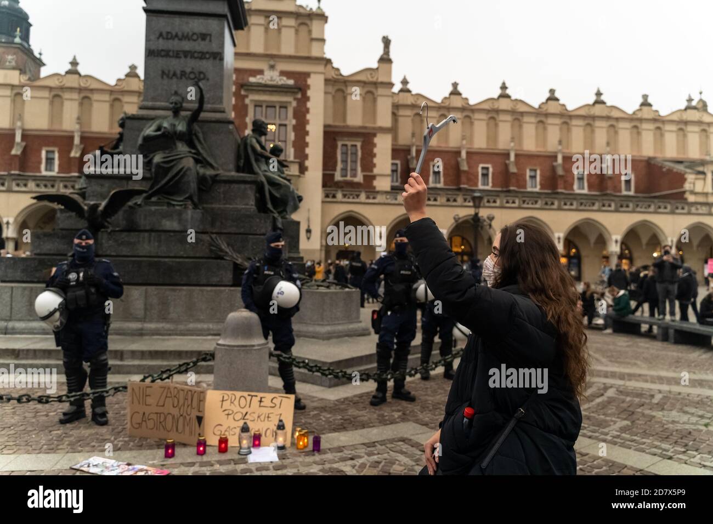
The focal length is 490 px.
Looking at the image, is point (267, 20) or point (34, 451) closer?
point (34, 451)

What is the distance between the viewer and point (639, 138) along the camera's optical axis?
4319 centimetres

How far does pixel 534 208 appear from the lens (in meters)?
32.7

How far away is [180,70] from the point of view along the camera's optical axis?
366 inches

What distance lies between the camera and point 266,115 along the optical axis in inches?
1257

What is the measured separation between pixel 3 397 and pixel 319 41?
3230 cm

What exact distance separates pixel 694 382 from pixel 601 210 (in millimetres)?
28217

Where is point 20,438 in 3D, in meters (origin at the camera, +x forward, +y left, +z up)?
(4.38, 3.00, -1.57)

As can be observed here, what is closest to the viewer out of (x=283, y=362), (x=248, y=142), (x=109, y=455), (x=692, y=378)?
(x=109, y=455)

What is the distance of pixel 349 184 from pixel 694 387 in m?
29.2

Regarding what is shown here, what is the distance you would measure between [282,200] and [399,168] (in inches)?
1231

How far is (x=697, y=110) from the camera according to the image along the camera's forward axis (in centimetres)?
4391

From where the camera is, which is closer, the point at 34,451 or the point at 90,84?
the point at 34,451

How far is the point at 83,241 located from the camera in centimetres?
483

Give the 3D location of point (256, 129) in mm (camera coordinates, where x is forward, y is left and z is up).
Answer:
(9578, 1955, 2598)

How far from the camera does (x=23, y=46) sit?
213 ft

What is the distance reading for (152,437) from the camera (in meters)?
4.38

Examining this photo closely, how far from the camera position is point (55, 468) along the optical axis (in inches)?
146

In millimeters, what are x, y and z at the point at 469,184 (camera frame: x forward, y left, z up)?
(40594, -9330, 6379)

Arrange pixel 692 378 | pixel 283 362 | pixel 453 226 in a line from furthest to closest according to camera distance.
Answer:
1. pixel 453 226
2. pixel 692 378
3. pixel 283 362

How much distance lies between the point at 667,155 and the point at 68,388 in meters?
49.9

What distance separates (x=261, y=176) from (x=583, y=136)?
40530 mm

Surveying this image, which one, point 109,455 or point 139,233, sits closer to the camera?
point 109,455
